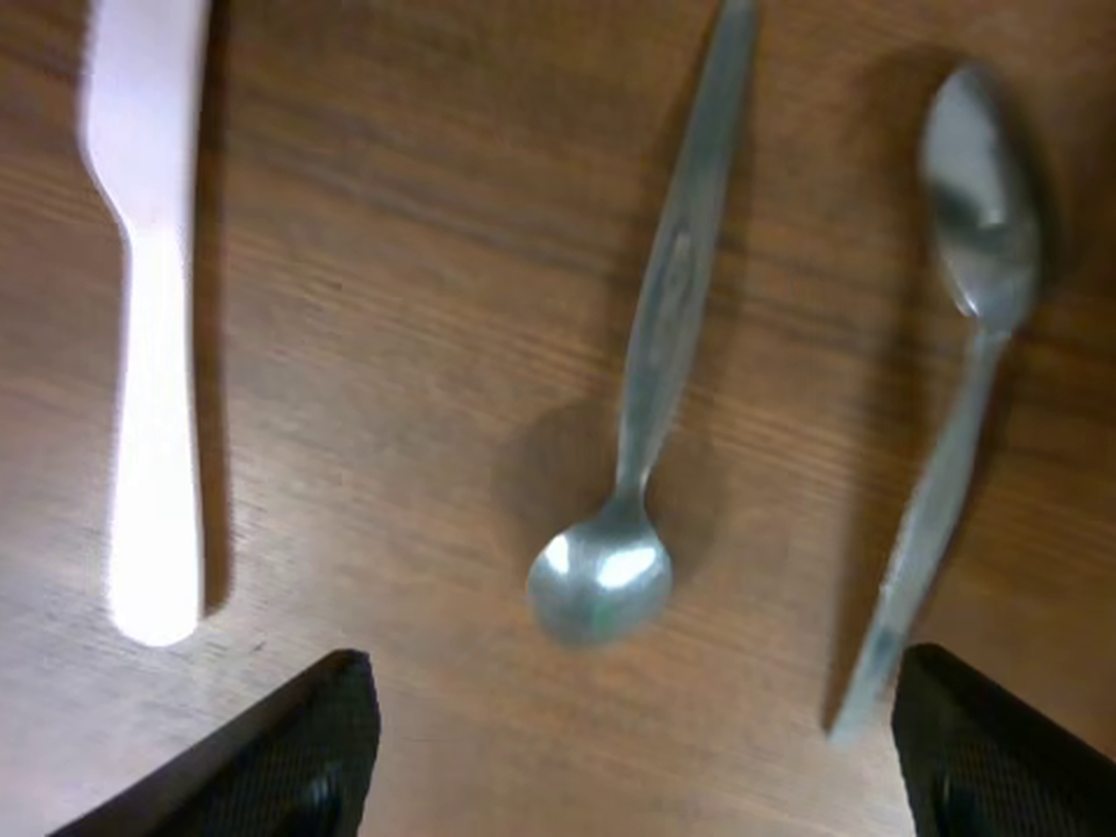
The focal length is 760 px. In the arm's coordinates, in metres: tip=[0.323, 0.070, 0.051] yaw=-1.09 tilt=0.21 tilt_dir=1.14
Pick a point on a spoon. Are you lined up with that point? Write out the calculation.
Spoon: at (601, 570)
Where the gripper would land: (677, 499)
Gap right in the picture ≈ -0.015 m
Gap up in the picture ≈ -0.017 m
Picture right, in the arm's axes = (cos(yaw), sin(yaw)) = (cos(-1.09), sin(-1.09)) = (0.462, -0.887)
Picture up, in the arm's axes = (-sin(yaw), cos(yaw)) = (0.887, 0.462)
Move = gap right × picture right + gap up × picture up = -0.015 × (0.462, -0.887) + (-0.017) × (0.887, 0.462) = (-0.022, 0.005) m
New position = tip + move = (0.323, 0.070) + (-0.022, 0.005) = (0.301, 0.075) m
Length of the move = √((-0.022)² + 0.005²) = 0.023 m
Lined up (within 0.02 m)? 0.023 ≥ 0.02, so no
